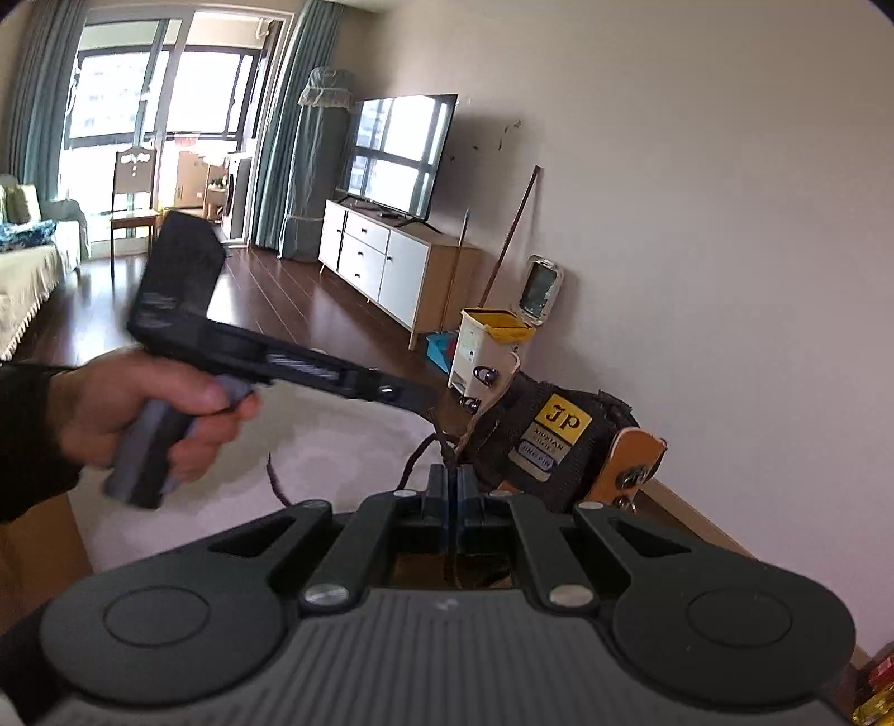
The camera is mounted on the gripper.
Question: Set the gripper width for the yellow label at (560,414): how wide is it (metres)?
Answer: 0.023 metres

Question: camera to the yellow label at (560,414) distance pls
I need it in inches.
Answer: 7.8 inches

